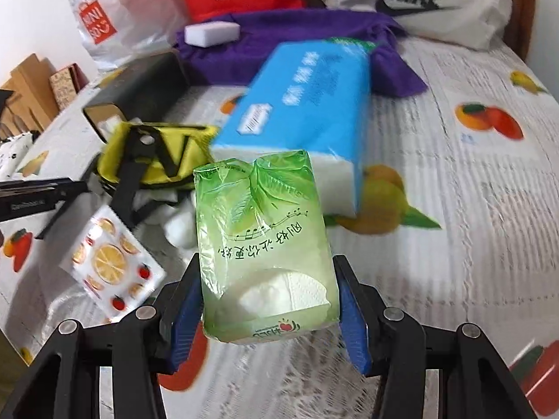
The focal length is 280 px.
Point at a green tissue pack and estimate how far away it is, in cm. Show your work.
Position in the image: (264, 244)
Edge pixels: (199, 256), (327, 240)
Span in pixels = sqrt((327 - 199)^2 + (256 - 240)^2) = 129 px
Real span ≈ 4.9 cm
Depth = focal length * real span / span in pixels = 280 * 4.9 / 129 = 10.6 cm
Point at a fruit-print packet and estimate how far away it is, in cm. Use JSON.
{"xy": [112, 266], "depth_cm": 15.7}
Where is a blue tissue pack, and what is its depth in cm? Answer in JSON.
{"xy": [308, 110], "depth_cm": 16.0}
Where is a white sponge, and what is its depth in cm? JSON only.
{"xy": [213, 32], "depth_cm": 37.8}
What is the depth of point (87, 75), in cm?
73.8
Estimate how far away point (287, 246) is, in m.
0.098
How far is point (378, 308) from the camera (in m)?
0.076
